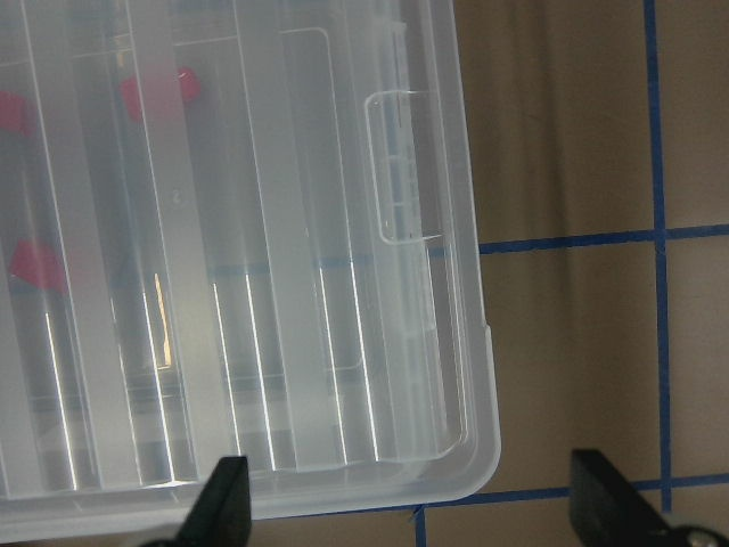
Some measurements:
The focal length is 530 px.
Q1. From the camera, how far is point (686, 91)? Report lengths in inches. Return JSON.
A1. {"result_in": 19.0}

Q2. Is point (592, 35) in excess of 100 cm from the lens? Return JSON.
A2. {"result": false}

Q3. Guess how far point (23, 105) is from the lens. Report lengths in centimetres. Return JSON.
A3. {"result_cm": 36.1}

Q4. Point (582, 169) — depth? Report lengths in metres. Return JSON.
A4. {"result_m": 0.489}

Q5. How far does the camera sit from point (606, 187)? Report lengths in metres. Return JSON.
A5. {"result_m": 0.490}

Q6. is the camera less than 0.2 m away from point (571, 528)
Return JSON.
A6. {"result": false}

